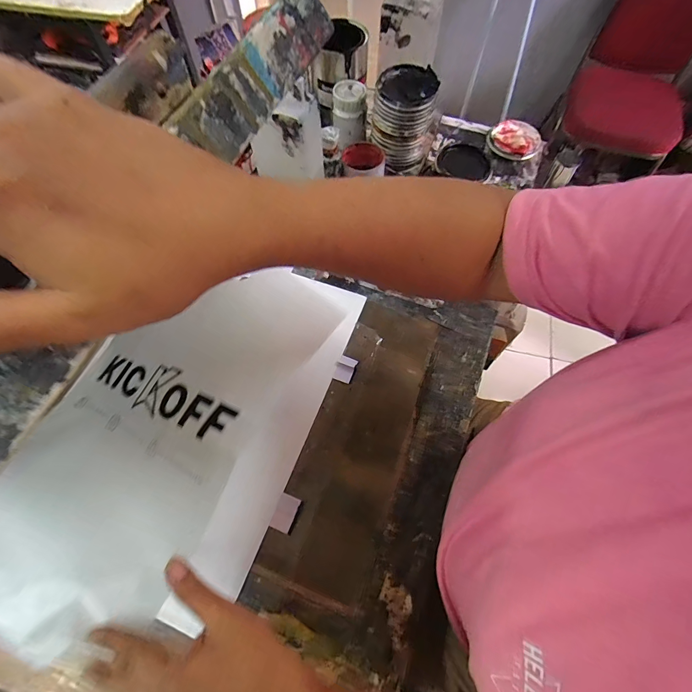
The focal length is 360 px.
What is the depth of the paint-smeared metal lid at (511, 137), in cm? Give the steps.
Opposite edges: (487, 141), (542, 141)
Physical size ≈ 11.3 cm
Apparent size = 542 - 487 = 55 px
Depth = focal length * physical size / apparent size = 360 * 11.3 / 55 = 74.0 cm
